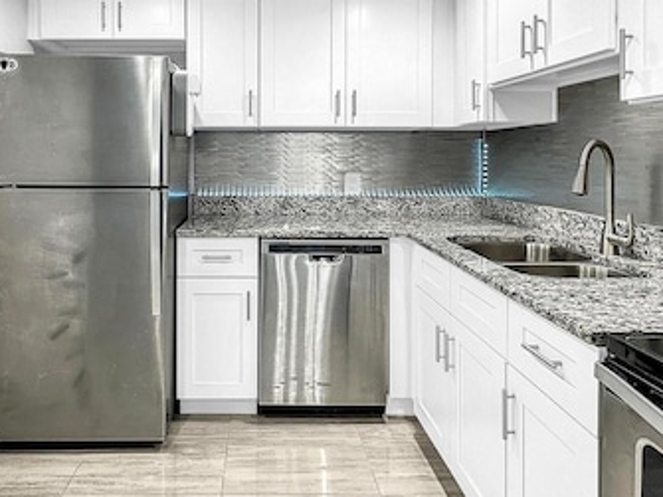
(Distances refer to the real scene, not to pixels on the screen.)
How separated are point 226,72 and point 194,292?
1181 mm

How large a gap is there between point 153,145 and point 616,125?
1.87 metres

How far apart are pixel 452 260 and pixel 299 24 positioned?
1676 mm

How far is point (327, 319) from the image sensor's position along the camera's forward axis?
3.32 m

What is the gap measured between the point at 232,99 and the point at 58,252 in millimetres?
1242

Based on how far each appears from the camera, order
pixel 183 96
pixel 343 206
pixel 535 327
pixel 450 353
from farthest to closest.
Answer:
pixel 343 206 > pixel 183 96 > pixel 450 353 > pixel 535 327

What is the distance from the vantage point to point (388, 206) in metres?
3.94

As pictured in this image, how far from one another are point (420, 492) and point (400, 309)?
2.94ft

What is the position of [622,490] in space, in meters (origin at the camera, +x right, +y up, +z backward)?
(0.54, -0.44, -1.39)

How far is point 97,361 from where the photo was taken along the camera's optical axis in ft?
9.58

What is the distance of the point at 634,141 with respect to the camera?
2.49m

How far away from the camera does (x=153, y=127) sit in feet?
9.23

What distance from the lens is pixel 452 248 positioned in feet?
8.90

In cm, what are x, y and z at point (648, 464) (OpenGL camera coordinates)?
(55, -37, -131)

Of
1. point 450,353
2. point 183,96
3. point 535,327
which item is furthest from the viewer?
point 183,96

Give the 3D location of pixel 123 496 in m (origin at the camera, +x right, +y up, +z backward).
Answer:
(-0.80, -0.93, -2.61)

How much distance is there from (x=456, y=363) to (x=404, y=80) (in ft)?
5.48

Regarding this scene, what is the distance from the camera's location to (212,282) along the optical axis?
3268mm

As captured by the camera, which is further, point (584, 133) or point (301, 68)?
point (301, 68)

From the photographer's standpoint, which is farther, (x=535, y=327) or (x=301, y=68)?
(x=301, y=68)

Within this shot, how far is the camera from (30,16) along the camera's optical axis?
328 cm

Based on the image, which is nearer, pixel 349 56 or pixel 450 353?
pixel 450 353

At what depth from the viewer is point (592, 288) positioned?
1887 mm
